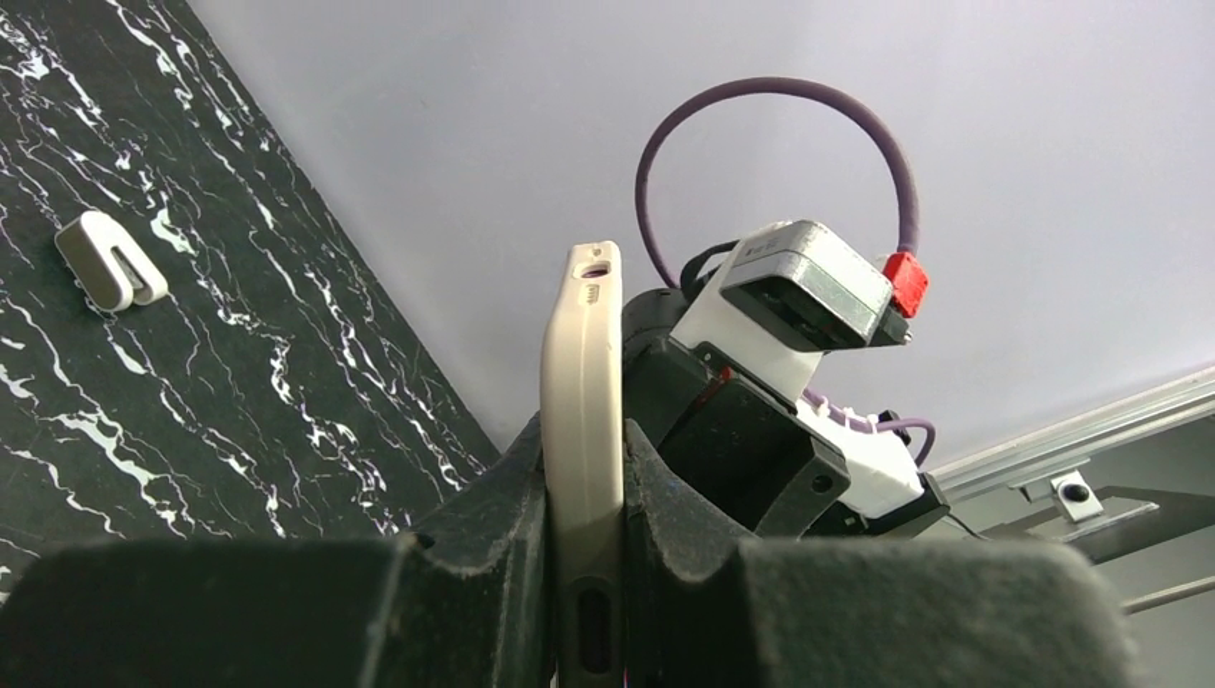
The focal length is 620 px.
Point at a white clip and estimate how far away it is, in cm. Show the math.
Location: (109, 260)
Edges: (78, 216), (136, 304)
Apparent size = √((136 - 78)² + (304 - 216)²) = 105 px
True size ≈ 6.4 cm
Distance from the camera = focal length · true size / apparent size = 620 · 6.4 / 105 = 37.8 cm
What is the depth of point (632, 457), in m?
0.110
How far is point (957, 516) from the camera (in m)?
0.839
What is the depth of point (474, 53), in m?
0.679
